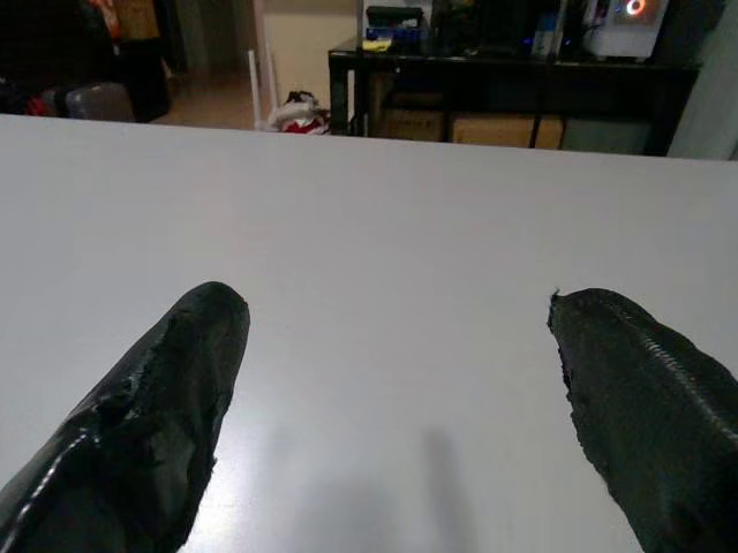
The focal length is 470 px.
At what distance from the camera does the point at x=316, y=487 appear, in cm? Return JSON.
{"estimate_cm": 19.7}

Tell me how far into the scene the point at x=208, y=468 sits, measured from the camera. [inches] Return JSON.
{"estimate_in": 3.1}

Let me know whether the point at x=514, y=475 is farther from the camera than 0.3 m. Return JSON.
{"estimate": false}

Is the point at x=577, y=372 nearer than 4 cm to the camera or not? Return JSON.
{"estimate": false}

